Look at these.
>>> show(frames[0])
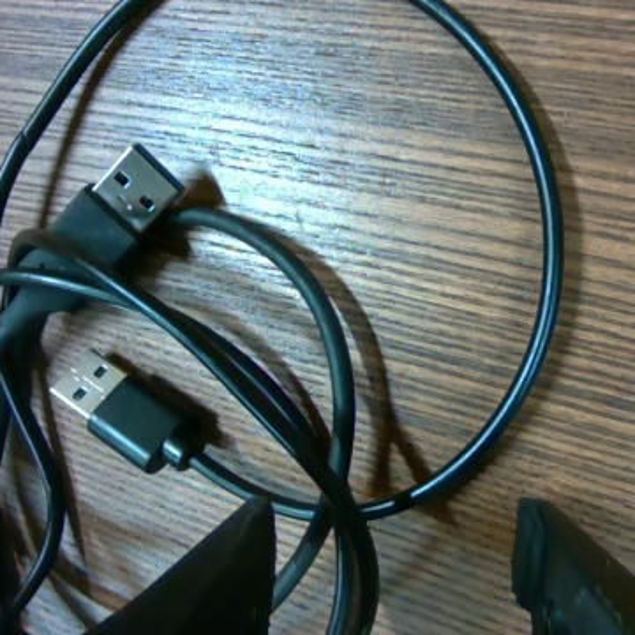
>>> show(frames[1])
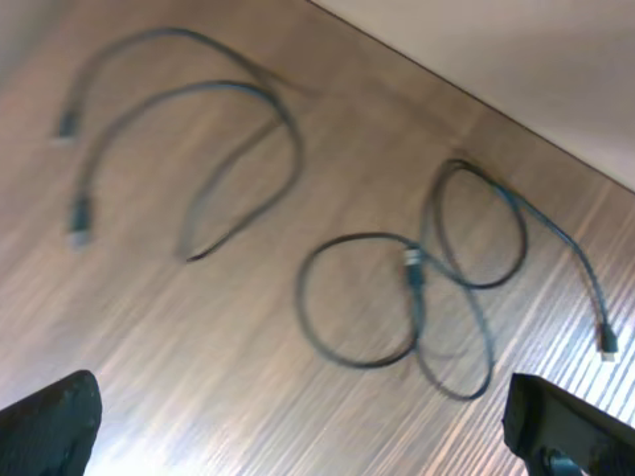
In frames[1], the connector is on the right.
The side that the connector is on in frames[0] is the left.
